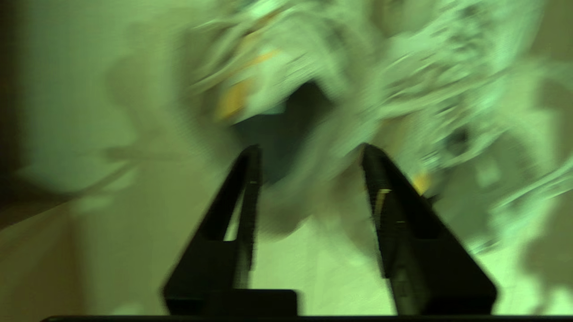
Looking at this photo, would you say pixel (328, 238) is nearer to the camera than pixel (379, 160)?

No

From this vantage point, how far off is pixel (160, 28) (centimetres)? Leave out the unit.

20.5

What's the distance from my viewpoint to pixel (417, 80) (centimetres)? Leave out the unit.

20.1

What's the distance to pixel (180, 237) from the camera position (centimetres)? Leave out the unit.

25.2

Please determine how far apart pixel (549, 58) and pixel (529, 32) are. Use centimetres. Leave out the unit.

2.9

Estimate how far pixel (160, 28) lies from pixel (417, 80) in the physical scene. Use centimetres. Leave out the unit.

18.6

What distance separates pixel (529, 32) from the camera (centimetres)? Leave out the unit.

22.3

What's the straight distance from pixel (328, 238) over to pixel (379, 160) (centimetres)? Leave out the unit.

15.1

